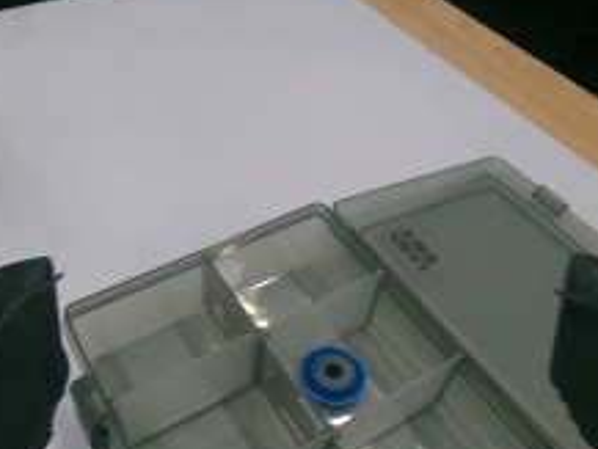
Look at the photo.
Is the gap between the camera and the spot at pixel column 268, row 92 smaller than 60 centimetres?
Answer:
yes
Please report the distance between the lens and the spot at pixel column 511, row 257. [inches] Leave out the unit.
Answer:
12.8
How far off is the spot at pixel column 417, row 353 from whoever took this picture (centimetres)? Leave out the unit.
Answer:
27.9
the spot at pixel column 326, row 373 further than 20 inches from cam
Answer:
no
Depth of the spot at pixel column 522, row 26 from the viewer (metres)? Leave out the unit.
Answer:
1.448
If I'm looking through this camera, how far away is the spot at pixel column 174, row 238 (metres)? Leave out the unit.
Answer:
0.321
